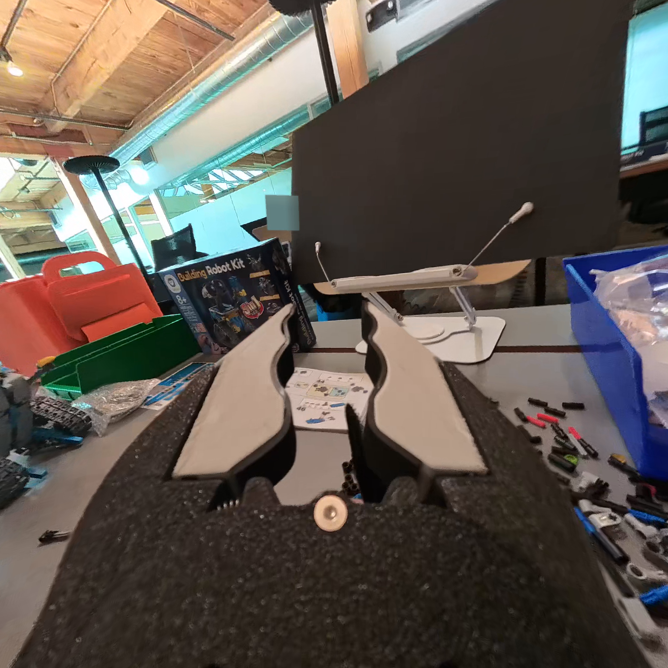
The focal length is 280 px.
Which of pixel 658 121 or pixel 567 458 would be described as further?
pixel 658 121

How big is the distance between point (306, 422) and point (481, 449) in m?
0.307

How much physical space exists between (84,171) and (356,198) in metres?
3.238

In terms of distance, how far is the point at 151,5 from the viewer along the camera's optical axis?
2.641m

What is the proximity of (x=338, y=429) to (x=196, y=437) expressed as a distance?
0.898 ft

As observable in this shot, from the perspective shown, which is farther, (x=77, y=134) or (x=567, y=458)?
(x=77, y=134)

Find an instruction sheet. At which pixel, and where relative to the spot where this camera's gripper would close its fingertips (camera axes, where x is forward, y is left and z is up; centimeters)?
(327,401), offset (23.3, 0.8, -10.8)

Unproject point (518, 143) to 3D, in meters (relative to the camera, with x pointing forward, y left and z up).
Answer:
(0.294, -0.194, 0.199)

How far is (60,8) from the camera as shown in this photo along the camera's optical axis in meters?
2.699

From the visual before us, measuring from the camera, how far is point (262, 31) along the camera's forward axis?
2609 mm

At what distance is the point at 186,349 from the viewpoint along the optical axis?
722mm

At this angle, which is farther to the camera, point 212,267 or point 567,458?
point 212,267

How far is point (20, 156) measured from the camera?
12.546 feet

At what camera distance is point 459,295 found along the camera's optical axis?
40.0 cm

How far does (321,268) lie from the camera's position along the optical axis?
1.599 ft

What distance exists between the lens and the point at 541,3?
0.908ft

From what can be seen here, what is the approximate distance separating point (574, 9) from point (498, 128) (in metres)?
0.101

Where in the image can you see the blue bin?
(614,347)

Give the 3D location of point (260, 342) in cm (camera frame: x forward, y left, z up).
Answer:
(10.3, 2.7, -0.3)

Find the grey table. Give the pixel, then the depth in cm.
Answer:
(535, 365), 35.0 cm
